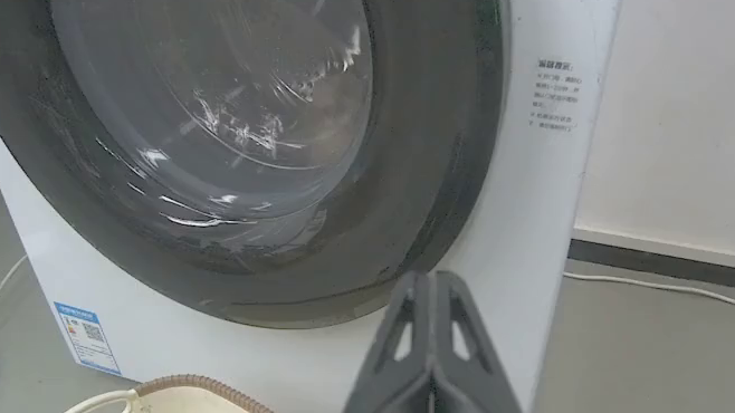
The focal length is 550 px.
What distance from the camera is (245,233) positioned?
495 mm

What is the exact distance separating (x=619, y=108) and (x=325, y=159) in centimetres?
57.8

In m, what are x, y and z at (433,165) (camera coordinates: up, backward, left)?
(0.027, -0.368, -0.045)

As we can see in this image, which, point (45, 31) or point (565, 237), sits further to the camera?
point (45, 31)

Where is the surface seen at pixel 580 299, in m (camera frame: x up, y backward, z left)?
(-0.160, -0.907, -0.367)

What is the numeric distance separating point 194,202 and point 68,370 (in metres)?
0.441

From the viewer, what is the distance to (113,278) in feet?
2.107

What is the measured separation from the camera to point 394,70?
14.37 inches

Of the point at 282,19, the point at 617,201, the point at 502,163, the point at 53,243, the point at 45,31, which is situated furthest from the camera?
the point at 617,201

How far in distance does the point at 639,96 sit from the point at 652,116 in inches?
1.54

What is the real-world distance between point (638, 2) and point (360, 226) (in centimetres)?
62.4

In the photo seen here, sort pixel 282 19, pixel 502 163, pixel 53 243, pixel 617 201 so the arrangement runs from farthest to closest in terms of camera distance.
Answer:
pixel 617 201 → pixel 53 243 → pixel 282 19 → pixel 502 163

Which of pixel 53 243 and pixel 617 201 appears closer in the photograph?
pixel 53 243

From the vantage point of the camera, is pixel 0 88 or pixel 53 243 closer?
pixel 0 88

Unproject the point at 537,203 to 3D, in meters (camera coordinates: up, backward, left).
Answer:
(0.002, -0.402, -0.127)

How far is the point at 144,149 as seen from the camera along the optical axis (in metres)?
0.560

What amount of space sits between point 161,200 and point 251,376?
232 millimetres

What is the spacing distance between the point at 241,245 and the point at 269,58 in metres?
0.159

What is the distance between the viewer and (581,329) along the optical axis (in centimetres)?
84.1

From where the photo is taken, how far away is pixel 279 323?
1.632 feet

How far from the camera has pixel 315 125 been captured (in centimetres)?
48.8

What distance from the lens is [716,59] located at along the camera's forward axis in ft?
2.533

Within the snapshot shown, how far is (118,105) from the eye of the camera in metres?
0.550
